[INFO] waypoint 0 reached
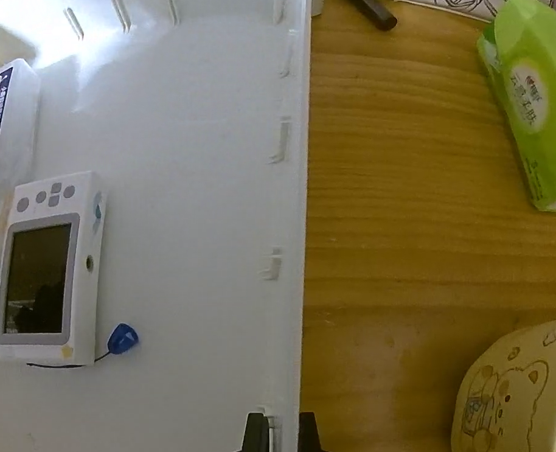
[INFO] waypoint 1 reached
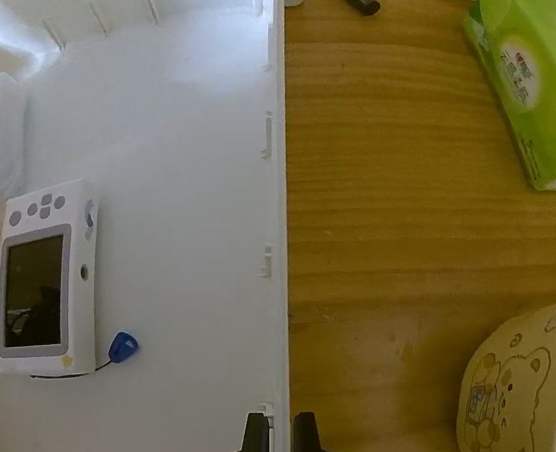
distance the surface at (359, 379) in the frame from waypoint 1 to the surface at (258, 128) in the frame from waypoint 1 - 0.19m
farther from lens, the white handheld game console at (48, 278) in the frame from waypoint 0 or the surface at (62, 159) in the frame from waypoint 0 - the surface at (62, 159) in the frame from waypoint 0
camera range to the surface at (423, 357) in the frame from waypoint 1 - 0.22m
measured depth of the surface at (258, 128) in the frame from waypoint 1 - 0.27m
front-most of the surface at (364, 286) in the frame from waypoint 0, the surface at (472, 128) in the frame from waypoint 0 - the surface at (364, 286) in the frame from waypoint 0
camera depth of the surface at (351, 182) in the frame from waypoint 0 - 0.27m
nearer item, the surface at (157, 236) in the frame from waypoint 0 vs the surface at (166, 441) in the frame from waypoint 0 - the surface at (166, 441) in the frame from waypoint 0
